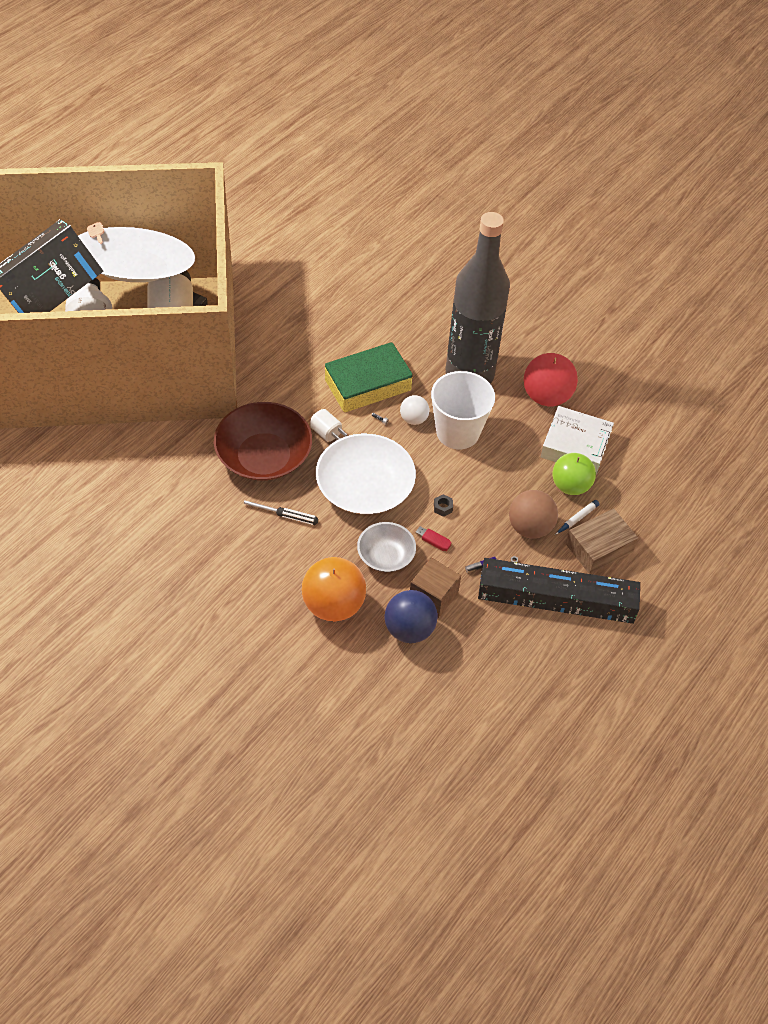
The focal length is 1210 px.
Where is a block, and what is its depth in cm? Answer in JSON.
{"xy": [601, 540], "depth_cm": 163.7}
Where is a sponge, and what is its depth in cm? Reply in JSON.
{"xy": [368, 377], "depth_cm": 178.4}
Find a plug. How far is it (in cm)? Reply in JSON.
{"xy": [434, 538], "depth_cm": 165.8}
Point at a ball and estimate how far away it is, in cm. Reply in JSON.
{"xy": [414, 410], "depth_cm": 175.0}
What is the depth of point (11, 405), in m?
1.711
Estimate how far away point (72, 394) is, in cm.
170.4
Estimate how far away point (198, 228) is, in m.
1.851
